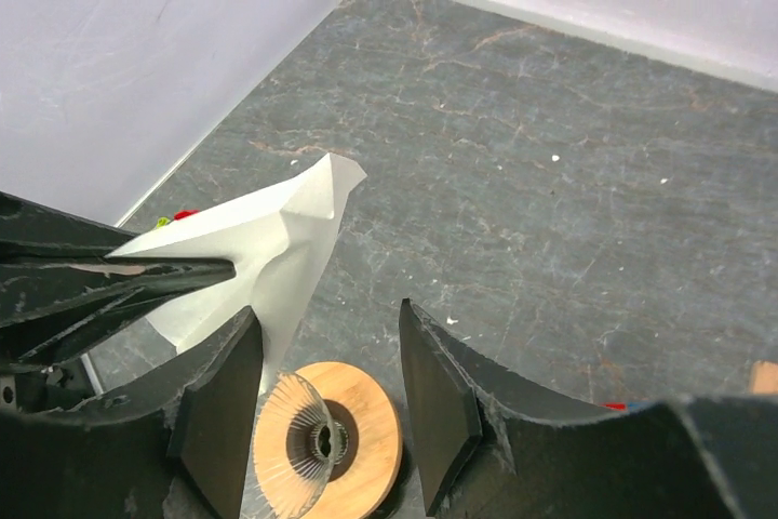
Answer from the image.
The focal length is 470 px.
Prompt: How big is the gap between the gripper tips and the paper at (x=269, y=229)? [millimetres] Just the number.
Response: 33

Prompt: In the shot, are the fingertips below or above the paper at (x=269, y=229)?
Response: below

